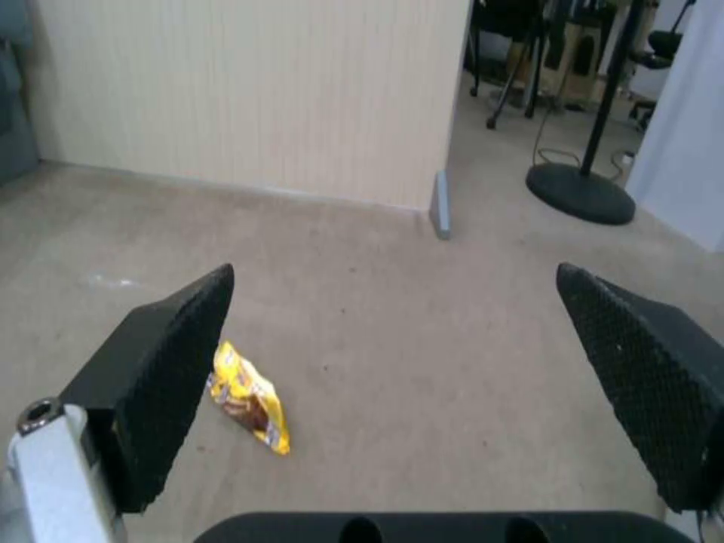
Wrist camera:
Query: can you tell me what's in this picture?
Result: a gripper with two dark textured fingers is over a beige floor with a yellow and brown wrapper on it, with a pale panel, a round black stand base and some office chairs further back.
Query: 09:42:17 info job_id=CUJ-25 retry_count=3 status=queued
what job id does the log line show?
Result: the job id is CUJ-25.
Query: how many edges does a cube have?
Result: 12 edges
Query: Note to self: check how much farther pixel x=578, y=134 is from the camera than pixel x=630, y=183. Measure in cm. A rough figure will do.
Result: 90 centimetres
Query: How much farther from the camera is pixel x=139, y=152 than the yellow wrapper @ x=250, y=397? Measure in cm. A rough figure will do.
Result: 58 centimetres
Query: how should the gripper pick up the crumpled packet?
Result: pinch it gently across its narrow middle and lift it straight up so it doesn't slip or tear.
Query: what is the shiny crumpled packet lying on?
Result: on the floor
